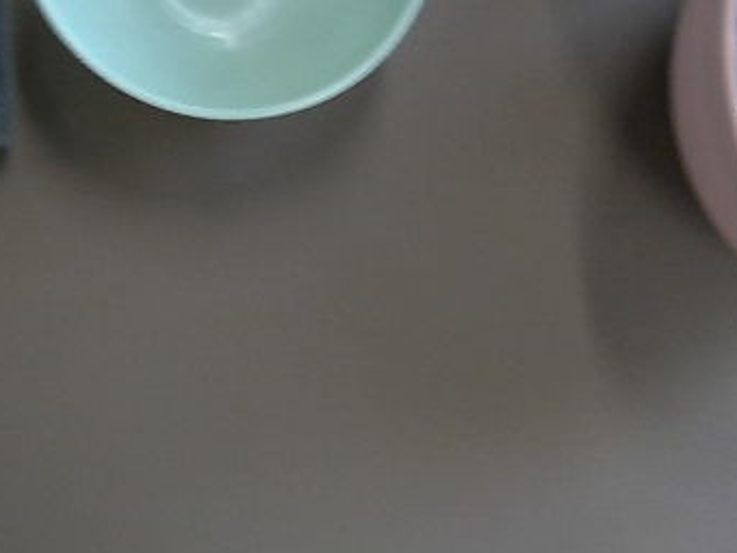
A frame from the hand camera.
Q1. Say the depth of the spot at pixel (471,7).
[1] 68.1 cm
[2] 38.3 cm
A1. [2]

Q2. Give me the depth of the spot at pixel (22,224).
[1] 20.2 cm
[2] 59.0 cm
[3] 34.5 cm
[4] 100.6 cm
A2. [3]

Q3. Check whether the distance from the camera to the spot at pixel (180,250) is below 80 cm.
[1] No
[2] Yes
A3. [2]

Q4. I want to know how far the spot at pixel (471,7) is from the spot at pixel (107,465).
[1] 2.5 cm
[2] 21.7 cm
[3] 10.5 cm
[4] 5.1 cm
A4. [2]

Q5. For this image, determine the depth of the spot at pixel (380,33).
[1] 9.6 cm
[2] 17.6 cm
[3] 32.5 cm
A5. [3]

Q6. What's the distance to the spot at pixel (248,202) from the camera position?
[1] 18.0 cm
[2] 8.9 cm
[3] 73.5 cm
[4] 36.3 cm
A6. [4]

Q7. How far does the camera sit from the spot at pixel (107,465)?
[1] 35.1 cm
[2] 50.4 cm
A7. [1]

